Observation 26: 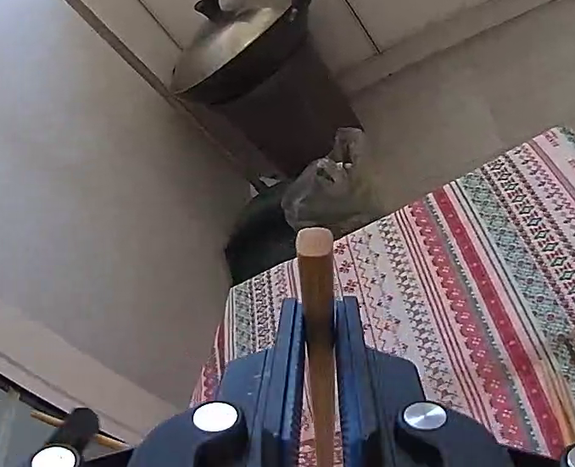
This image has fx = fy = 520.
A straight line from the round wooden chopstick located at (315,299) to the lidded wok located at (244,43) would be 0.797 meters long.
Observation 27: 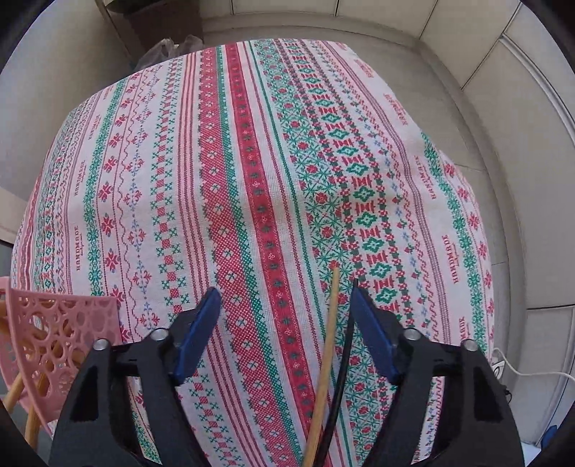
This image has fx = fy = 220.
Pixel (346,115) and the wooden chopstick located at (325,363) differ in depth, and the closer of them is the wooden chopstick located at (325,363).
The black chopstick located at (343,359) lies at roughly 0.120 meters from the camera.
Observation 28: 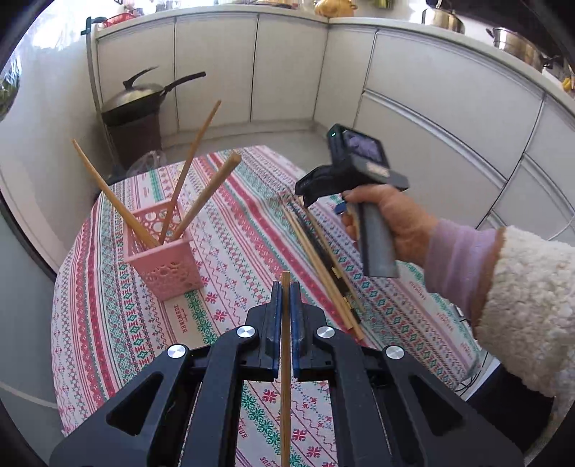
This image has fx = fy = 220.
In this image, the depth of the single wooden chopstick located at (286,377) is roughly 0.102 meters.
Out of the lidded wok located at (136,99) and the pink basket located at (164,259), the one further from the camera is the lidded wok.
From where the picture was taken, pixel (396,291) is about 0.294 meters away.
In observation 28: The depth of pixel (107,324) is 0.205 meters.
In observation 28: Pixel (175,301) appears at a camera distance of 0.252 meters.
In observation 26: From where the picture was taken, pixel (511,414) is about 0.362 meters away.
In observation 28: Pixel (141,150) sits 0.731 meters from the camera.
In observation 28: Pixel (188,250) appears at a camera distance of 0.210 meters.
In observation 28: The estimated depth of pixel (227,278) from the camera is 0.286 meters.
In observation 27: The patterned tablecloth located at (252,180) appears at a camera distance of 0.138 meters.
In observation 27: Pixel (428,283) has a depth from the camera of 0.135 meters.
